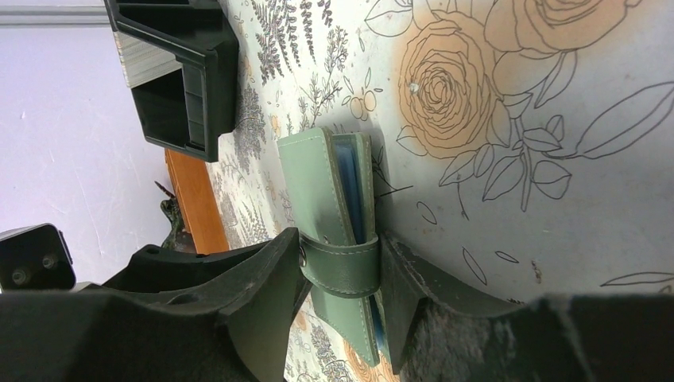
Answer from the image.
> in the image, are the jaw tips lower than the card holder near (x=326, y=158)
Yes.
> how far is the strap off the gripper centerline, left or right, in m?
0.001 m to the right.
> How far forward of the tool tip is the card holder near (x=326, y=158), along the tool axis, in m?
0.019 m.
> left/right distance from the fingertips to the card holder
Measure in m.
0.005 m to the left.
